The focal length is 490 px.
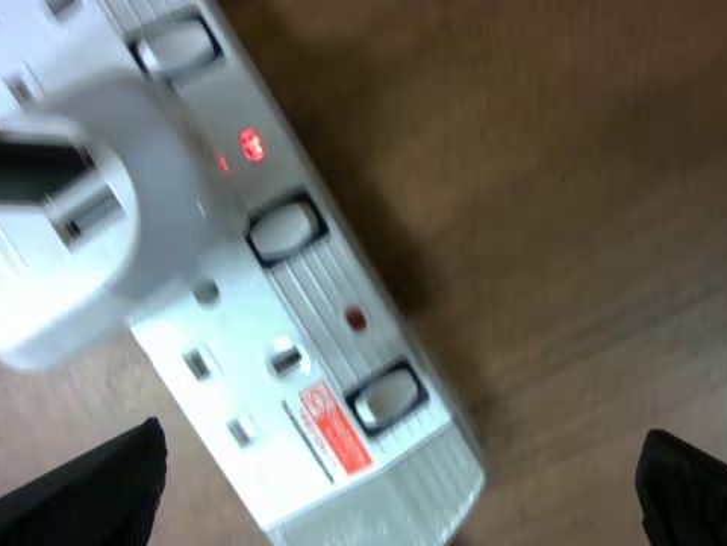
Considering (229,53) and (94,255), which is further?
(229,53)

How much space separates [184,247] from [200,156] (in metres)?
0.020

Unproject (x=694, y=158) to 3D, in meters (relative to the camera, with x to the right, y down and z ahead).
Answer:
(0.097, -0.033, 0.135)

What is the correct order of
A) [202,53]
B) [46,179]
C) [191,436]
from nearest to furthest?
[46,179]
[202,53]
[191,436]

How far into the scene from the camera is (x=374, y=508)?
13.9cm

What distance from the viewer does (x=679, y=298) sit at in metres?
0.141

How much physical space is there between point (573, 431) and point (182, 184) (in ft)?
0.439

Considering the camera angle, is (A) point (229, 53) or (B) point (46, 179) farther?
(A) point (229, 53)

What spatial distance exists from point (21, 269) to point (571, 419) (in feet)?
0.500

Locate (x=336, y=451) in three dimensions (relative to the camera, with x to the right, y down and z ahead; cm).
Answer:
(-0.7, 4.9, 13.7)

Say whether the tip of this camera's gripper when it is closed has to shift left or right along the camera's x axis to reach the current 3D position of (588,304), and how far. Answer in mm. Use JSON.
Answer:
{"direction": "right", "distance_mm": 62}

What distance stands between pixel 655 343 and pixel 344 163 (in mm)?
110

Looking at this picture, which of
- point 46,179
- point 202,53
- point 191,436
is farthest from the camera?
point 191,436

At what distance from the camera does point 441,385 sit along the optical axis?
14.9cm

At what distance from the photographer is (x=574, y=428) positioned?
152mm

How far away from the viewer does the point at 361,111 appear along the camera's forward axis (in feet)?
0.486

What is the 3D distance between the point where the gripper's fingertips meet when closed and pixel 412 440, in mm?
46

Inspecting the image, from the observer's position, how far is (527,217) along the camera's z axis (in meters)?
0.145

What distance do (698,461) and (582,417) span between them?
3.18 inches

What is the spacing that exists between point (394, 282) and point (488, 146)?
0.165 feet

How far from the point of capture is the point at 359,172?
5.94 inches

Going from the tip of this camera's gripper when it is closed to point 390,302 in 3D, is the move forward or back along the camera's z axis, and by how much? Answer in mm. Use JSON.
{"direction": "forward", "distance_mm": 49}

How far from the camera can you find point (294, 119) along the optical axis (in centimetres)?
15.1

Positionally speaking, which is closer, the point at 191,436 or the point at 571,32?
the point at 571,32

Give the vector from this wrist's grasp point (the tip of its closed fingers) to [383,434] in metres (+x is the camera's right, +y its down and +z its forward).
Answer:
(-0.002, 0.011, 0.043)

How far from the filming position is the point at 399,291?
15.4 centimetres

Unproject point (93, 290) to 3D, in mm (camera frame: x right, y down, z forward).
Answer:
(-57, 4, 108)
